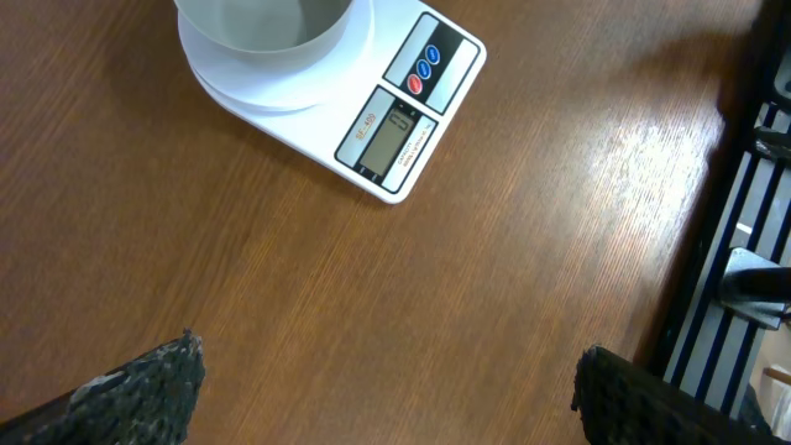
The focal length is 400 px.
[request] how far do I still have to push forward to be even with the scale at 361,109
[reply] 239 mm from the fingertips.
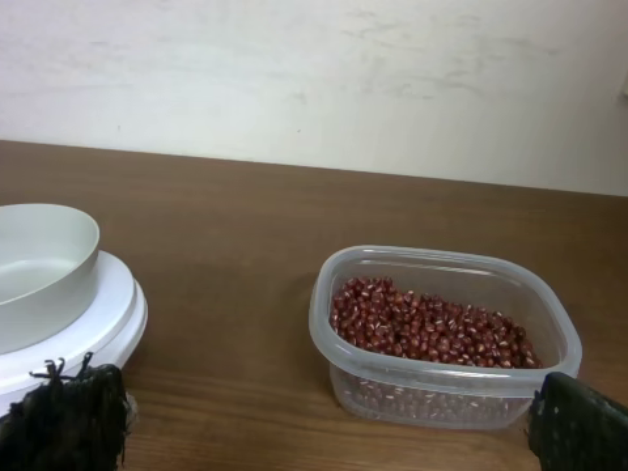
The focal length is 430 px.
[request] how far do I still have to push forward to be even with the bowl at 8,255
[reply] 204 mm from the fingertips.
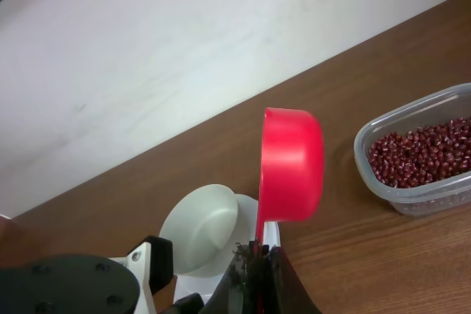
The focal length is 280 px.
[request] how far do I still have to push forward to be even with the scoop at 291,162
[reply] 10 mm from the fingertips.
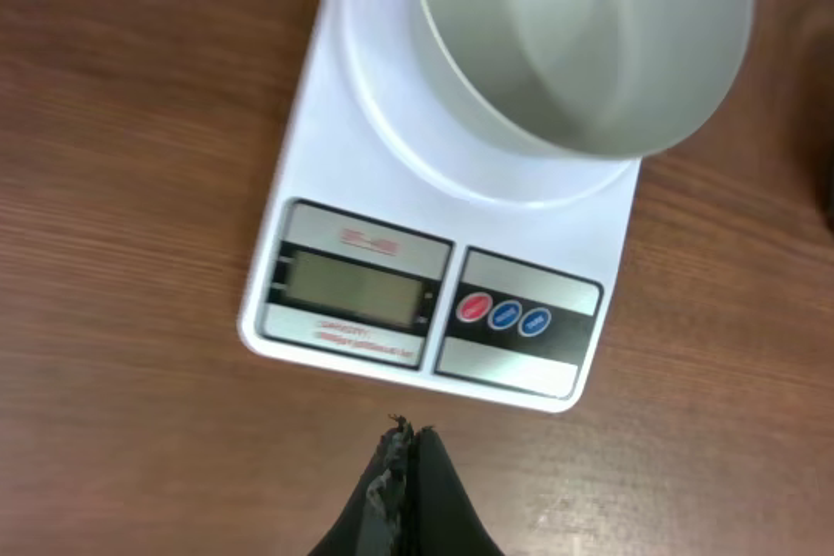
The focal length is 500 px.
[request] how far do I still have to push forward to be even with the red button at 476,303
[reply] 116 mm from the fingertips.
